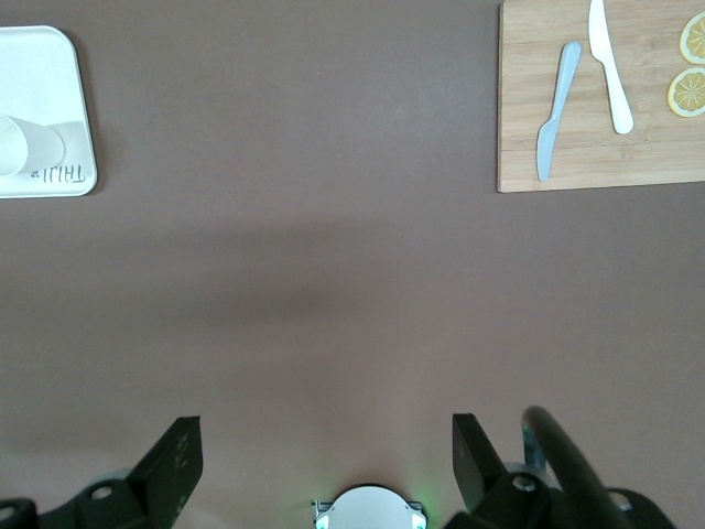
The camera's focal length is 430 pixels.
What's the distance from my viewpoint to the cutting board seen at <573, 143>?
approx. 56.6 centimeters
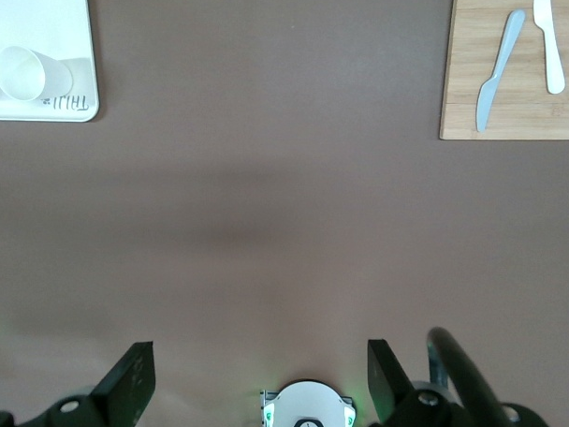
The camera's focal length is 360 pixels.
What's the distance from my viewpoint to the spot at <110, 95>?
approx. 60.4 centimeters
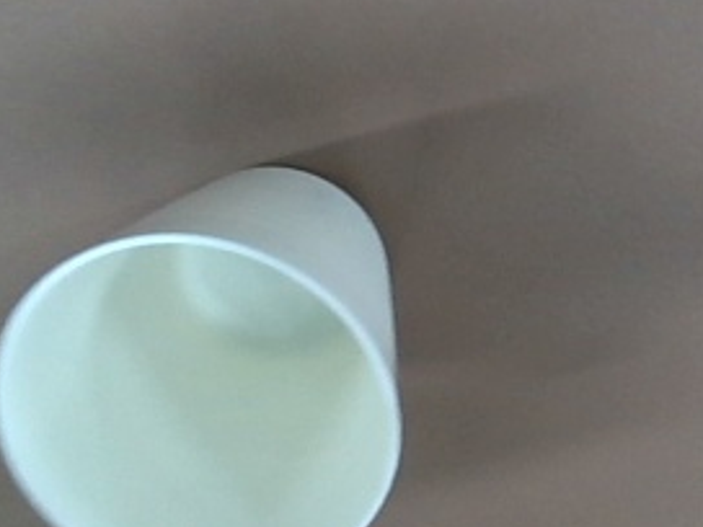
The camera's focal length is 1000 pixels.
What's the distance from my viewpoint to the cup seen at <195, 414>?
approx. 25.1 centimeters
